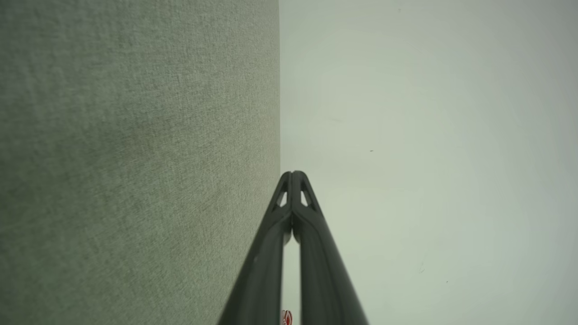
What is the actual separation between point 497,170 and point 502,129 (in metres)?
0.078

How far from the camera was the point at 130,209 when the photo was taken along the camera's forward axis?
0.097m

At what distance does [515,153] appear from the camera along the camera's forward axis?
0.394m

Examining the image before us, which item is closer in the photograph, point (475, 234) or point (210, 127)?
point (210, 127)

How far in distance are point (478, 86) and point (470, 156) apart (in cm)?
12.9

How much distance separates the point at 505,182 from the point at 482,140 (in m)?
0.103

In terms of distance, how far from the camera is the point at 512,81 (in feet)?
1.187

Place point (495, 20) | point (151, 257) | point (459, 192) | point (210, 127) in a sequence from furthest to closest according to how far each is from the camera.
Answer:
point (459, 192) → point (495, 20) → point (210, 127) → point (151, 257)

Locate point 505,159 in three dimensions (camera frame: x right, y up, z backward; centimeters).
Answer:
(41.5, -0.2, -39.9)

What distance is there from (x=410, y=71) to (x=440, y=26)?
83mm

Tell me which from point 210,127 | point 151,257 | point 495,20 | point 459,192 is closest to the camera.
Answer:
point 151,257

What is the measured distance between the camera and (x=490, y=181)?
16.20 inches

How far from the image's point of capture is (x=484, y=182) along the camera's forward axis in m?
0.414

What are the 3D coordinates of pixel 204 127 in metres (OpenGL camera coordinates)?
(-0.051, 0.019, -0.138)

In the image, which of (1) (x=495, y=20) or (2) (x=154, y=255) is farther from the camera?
(1) (x=495, y=20)

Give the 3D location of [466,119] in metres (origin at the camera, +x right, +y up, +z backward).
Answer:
(0.325, 0.070, -0.387)

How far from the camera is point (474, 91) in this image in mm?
373

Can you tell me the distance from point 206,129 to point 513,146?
1.767ft

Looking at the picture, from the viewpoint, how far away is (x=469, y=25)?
0.352 meters

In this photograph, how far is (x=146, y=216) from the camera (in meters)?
0.100

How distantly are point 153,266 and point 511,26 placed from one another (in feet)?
1.887

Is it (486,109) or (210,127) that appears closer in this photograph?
(210,127)

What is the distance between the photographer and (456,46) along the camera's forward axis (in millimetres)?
359
